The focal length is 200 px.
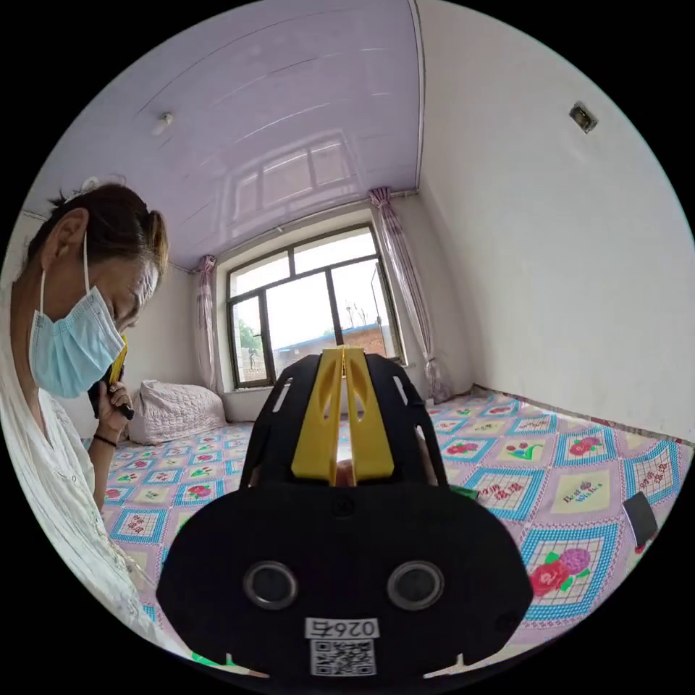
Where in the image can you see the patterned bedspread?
(580, 499)

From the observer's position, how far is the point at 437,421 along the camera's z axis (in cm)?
187.2

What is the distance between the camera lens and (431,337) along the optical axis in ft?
8.516

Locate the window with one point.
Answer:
[310, 310]

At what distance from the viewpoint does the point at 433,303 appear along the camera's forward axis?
2.628 metres

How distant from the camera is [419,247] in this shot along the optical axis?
263.0 cm

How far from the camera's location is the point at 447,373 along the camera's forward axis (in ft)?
8.614
